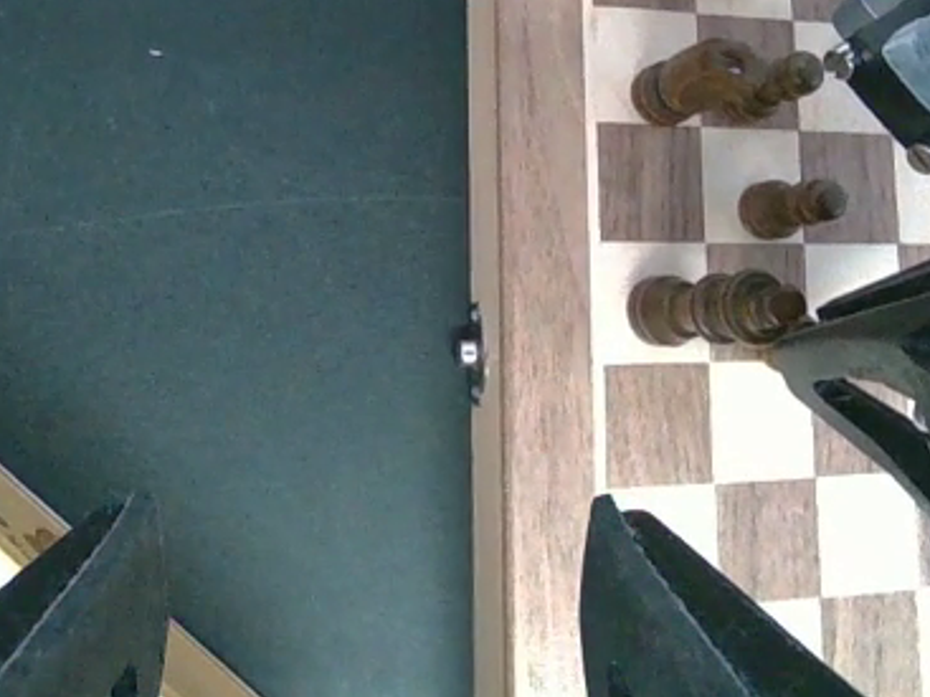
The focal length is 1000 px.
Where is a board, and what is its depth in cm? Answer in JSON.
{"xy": [589, 198], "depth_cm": 25.2}
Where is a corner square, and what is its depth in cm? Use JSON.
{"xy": [652, 196], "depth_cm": 25.6}
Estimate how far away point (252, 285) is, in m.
0.25
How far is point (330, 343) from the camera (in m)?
0.26
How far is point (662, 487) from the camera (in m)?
0.25
